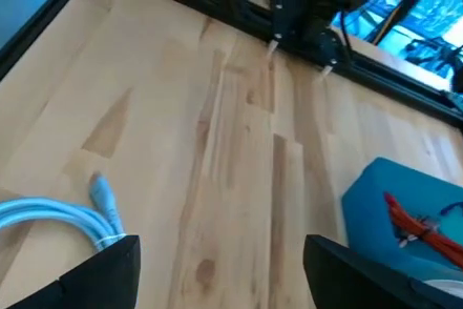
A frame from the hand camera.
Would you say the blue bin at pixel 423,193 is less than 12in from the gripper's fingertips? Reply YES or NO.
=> NO
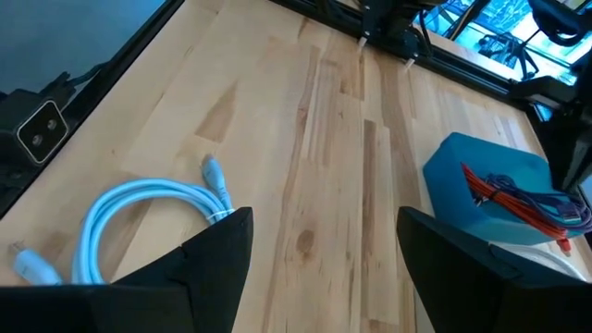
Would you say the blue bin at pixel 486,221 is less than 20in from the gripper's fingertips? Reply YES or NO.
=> YES
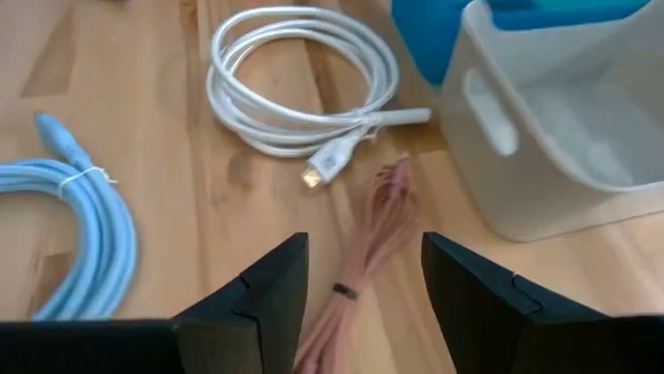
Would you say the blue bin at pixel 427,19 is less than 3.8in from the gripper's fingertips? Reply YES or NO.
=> NO
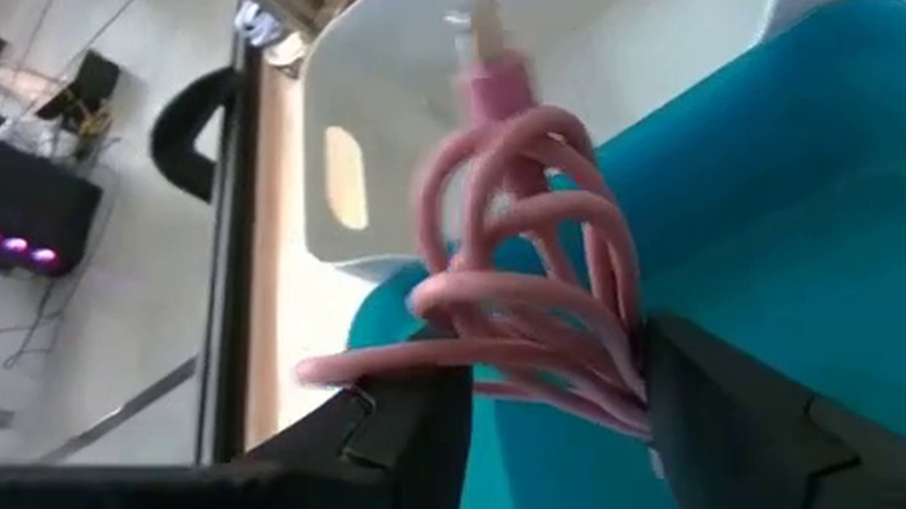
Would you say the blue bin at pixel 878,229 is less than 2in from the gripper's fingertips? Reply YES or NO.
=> NO
